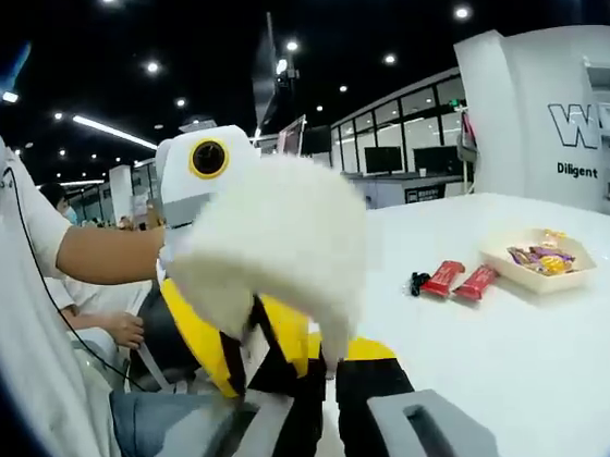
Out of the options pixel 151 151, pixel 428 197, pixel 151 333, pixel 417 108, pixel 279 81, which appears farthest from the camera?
pixel 151 151

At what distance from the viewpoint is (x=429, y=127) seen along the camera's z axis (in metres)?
3.298

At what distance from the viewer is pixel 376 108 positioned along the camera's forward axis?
175.58 inches

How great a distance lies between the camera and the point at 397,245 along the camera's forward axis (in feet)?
1.366

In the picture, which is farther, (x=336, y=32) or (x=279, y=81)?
(x=336, y=32)

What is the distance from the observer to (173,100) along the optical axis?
10.442 feet

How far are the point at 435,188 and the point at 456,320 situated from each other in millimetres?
2327

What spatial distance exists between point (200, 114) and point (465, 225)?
16.410 ft

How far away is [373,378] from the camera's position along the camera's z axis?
2.50 inches

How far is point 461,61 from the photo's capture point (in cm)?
174.1

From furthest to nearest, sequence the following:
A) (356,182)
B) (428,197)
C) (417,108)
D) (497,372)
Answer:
(417,108)
(356,182)
(428,197)
(497,372)

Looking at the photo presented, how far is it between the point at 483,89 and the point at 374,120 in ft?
10.315

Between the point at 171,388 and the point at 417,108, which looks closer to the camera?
the point at 171,388

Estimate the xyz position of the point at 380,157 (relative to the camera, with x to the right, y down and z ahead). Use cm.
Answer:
(95.9, -92.3, 274.3)

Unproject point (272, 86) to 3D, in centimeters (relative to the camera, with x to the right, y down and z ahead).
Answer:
(-13.0, -52.3, 72.9)

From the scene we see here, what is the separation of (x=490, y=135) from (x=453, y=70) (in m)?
1.643

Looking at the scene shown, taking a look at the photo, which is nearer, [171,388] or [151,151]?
[171,388]

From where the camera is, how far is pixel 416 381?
13.0cm

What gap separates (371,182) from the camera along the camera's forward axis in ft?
8.446

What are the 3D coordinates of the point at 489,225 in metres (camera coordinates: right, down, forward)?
(0.457, -0.008, 0.439)

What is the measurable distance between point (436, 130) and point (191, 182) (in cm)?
412.7

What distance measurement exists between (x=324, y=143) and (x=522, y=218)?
95.39 inches

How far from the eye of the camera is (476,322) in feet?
0.552
